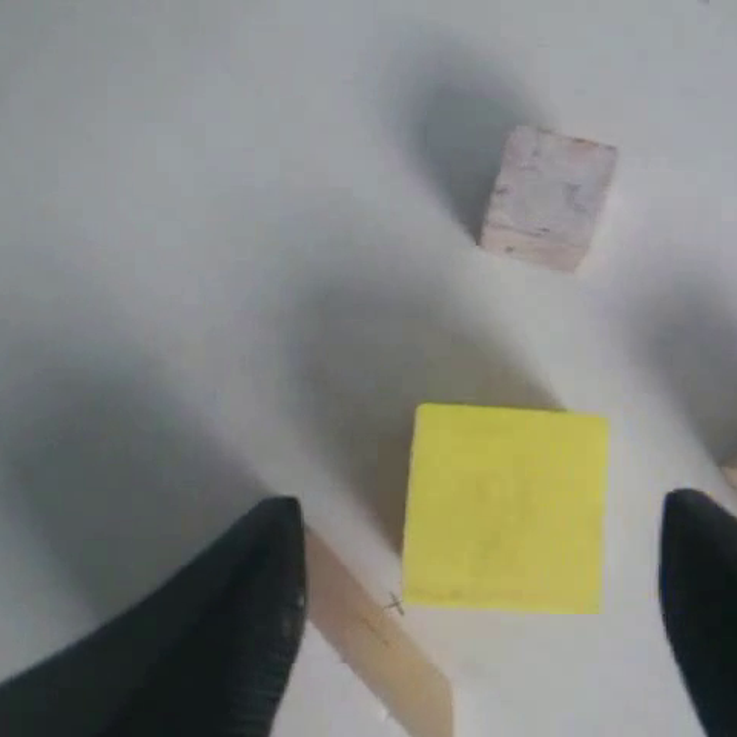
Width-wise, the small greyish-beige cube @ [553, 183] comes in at 1.5 inches.
